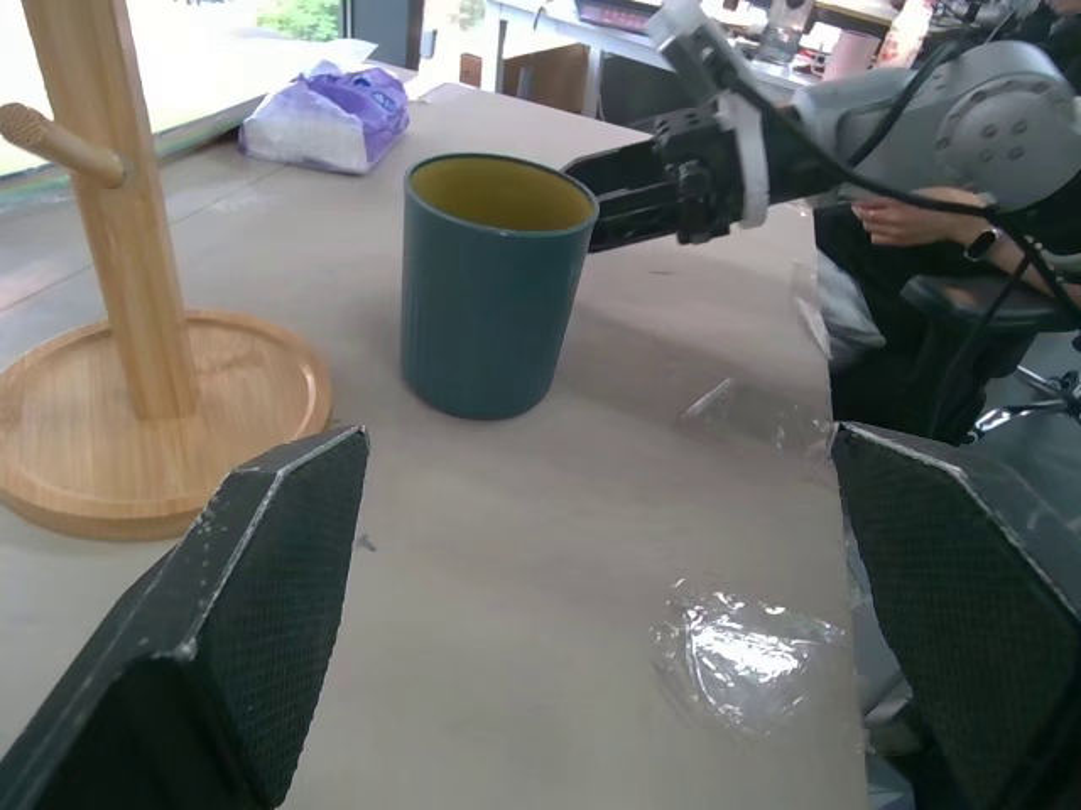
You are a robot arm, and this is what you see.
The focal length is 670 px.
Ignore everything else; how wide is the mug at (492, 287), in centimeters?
6.9 cm
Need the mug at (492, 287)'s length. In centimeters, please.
11.3 cm
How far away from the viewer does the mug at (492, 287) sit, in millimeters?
250 mm
